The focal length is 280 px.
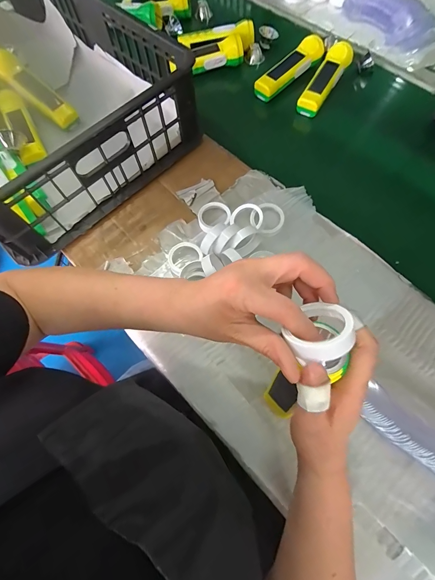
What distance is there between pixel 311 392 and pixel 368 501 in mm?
223

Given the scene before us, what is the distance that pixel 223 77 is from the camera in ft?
2.09

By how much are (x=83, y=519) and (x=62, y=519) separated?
0.01 m

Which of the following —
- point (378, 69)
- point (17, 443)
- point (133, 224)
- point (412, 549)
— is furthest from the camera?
point (378, 69)

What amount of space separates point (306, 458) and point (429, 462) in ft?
0.63

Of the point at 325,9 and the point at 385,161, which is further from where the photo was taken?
the point at 325,9

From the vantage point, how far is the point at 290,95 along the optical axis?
595 mm

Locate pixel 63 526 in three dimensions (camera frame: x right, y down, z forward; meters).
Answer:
(-0.086, 0.133, 0.159)

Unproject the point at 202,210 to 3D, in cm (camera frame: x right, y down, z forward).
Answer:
(-2.5, -13.1, 46.1)

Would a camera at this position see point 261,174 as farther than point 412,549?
Yes

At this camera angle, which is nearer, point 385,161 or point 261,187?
point 261,187

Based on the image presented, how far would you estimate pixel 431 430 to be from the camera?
33.5 centimetres

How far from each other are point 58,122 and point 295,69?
0.47 m

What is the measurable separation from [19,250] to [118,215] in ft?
0.50

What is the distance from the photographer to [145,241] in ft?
1.50

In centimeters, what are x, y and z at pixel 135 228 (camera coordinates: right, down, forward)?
(-13.7, -10.3, 46.9)

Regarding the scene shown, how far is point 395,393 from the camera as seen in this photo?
359 mm

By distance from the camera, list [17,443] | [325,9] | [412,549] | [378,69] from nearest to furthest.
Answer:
[17,443] < [412,549] < [378,69] < [325,9]

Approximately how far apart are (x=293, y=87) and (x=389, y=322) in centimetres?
51.7

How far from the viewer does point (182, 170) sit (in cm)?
50.1

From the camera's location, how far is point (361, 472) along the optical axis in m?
0.33

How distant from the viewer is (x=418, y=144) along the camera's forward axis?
59.7cm

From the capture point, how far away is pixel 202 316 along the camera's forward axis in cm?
23.8
